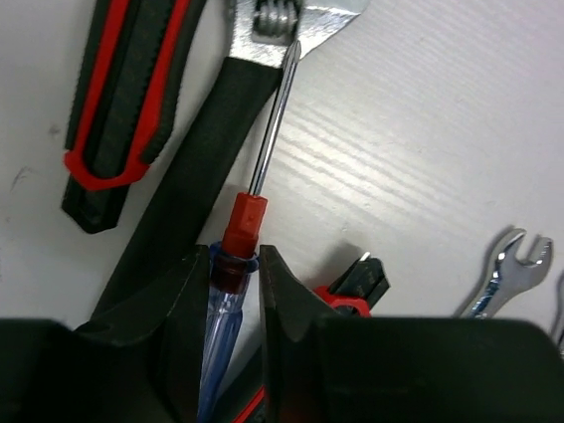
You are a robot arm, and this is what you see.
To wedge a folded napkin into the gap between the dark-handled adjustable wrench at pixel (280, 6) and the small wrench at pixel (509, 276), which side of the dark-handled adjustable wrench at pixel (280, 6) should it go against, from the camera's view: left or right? right
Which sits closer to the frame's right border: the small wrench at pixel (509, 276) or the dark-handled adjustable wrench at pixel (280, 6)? the small wrench
